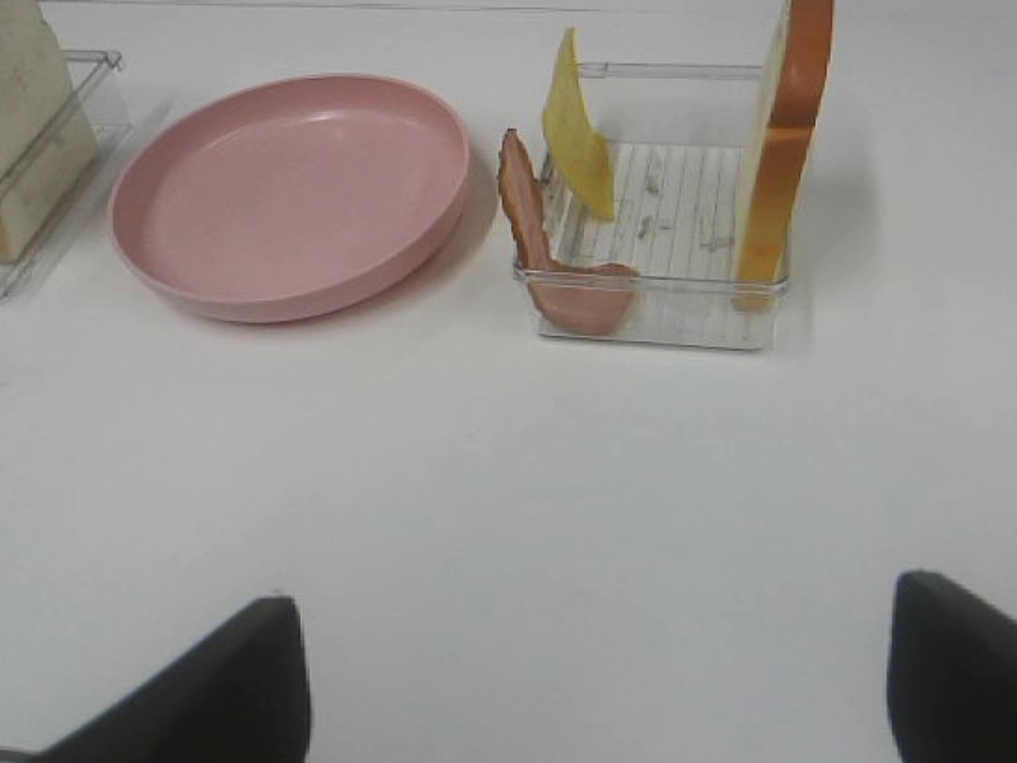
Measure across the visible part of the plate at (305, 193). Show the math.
True span ≈ 19.9 cm
Edge pixels: (116, 243), (467, 156)
Apparent span = √((467 − 116)² + (243 − 156)²) = 362 px
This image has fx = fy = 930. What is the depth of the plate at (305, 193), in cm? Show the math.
Depth = focal length × true span ÷ apparent span = 930 × 19.9 ÷ 362 = 51.1 cm
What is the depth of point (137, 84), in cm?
66.7
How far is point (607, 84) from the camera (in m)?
0.567
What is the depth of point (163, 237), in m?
0.540
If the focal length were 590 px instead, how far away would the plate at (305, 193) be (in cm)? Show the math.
Depth = focal length × true span ÷ apparent span = 590 × 19.9 ÷ 362 = 32.4 cm
